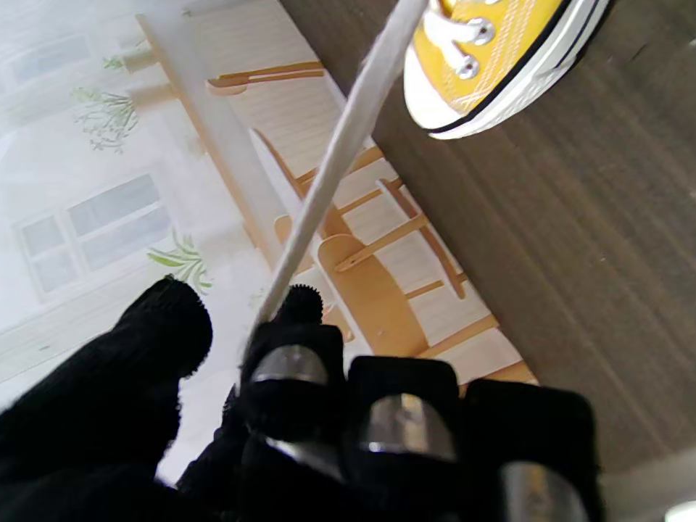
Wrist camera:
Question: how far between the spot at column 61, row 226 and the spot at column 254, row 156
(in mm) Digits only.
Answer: 205

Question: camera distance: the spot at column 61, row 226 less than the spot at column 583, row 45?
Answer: nope

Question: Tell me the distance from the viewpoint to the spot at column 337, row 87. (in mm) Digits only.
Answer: 448

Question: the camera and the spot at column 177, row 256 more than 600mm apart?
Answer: nope

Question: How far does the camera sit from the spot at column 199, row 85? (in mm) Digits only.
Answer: 424

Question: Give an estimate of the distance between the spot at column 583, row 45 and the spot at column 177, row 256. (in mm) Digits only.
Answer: 326

